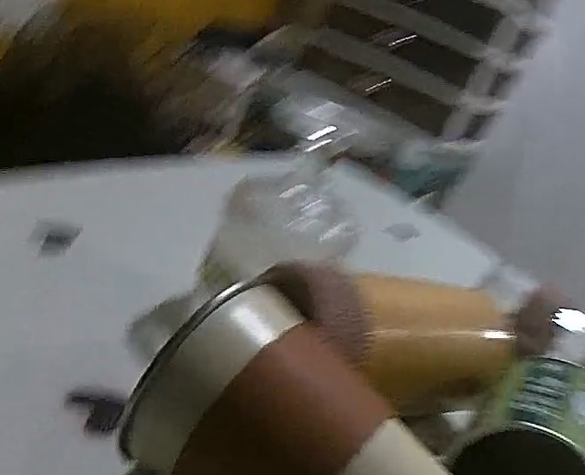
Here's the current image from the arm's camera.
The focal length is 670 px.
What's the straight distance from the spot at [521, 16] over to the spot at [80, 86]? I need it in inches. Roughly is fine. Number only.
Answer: 28
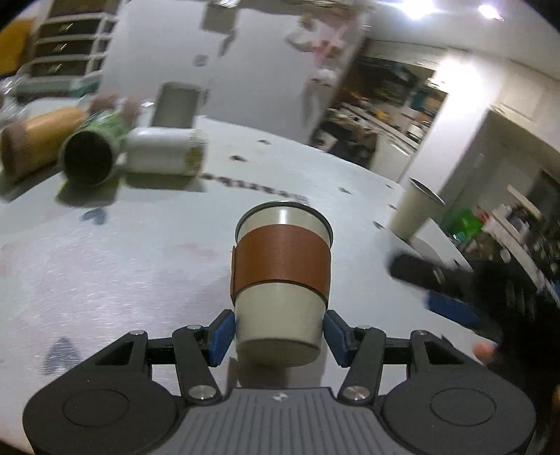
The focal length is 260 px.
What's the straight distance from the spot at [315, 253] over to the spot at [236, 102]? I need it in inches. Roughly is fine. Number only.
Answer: 46
